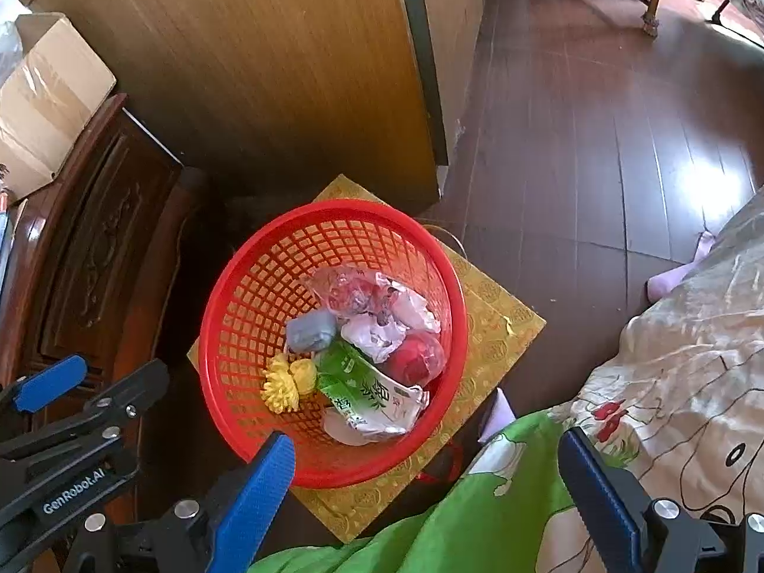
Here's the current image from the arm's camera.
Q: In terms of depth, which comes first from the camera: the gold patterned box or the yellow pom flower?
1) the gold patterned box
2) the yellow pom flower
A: 2
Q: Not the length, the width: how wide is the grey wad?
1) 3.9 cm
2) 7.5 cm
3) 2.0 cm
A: 1
